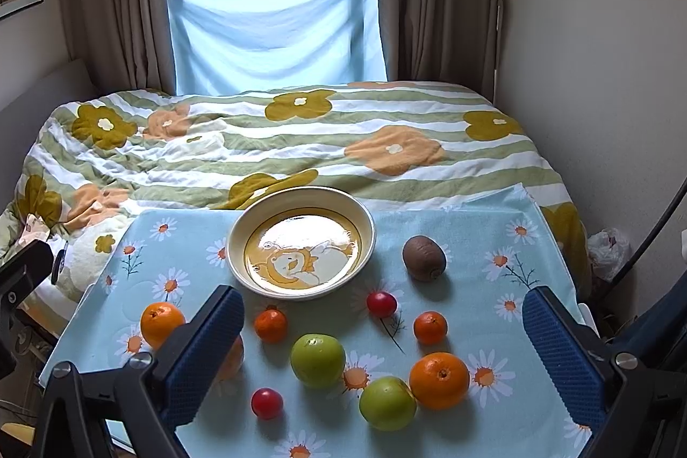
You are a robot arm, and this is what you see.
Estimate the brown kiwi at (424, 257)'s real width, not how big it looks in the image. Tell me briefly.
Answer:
5.1 centimeters
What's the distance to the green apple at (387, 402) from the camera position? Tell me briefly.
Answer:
Maybe 23.9 centimeters.
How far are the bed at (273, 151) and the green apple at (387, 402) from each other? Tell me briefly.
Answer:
Roughly 87.7 centimeters in a straight line.
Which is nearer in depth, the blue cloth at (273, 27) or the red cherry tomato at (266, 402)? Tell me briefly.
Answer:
The red cherry tomato is the nearer one.
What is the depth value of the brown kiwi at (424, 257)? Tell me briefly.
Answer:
Estimated at 39.1 centimeters.
